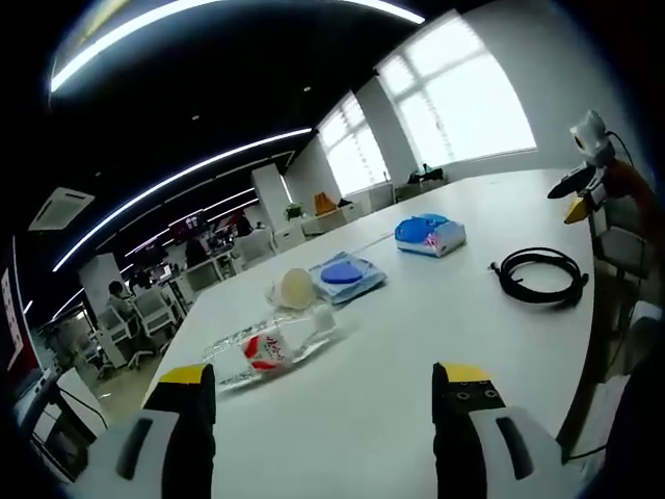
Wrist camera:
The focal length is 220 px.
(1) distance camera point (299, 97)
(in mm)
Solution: Close to 3016 millimeters.
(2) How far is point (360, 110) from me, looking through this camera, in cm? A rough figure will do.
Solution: Around 305 centimeters.
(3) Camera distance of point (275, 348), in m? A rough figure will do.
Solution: It's 0.23 meters away.
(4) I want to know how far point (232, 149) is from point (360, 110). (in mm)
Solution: That's roughly 2516 millimeters.
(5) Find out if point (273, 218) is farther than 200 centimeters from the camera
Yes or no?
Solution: Yes
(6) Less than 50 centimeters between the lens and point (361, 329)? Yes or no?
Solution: Yes
